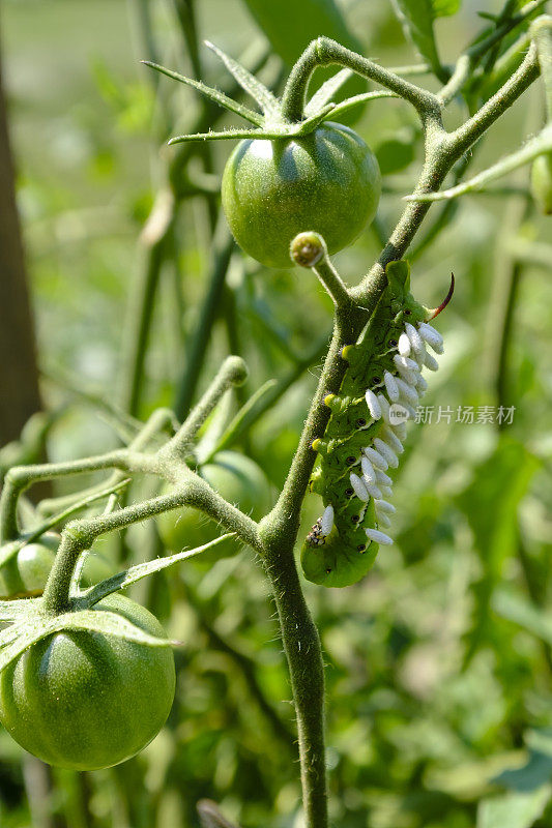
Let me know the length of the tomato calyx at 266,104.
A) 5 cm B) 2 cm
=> A
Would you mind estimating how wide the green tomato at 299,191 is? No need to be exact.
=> 3 cm
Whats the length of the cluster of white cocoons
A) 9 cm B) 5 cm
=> B
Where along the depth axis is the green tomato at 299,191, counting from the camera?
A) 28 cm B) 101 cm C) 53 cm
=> A
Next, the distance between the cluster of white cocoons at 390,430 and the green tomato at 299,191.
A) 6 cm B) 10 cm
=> A
